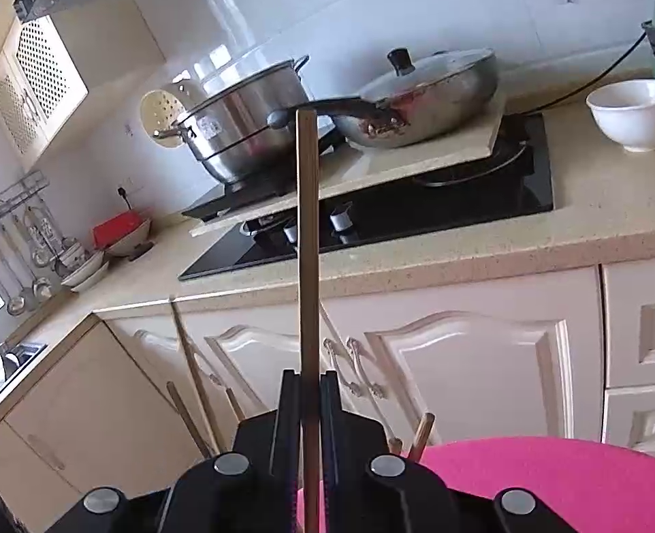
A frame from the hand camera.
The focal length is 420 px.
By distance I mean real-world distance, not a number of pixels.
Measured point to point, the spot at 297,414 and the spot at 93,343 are 47in apart.
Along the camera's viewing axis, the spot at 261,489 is 3in out.
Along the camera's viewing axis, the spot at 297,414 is 4in out.
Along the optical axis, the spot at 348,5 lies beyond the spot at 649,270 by 20in.
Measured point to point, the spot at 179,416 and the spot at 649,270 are 53in apart.
